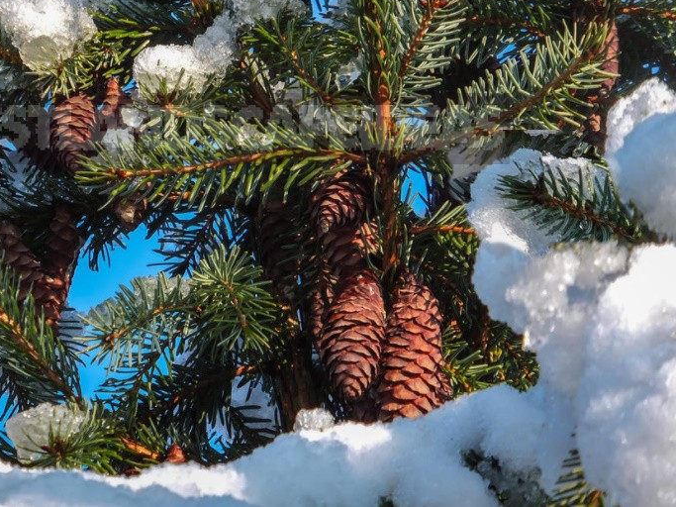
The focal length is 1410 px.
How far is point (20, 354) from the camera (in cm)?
69.9
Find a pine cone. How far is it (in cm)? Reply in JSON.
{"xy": [413, 354], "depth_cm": 71.0}
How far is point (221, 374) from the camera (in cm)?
81.2
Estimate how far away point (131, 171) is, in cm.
69.5
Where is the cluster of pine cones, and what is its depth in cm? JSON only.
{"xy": [358, 310], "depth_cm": 71.6}
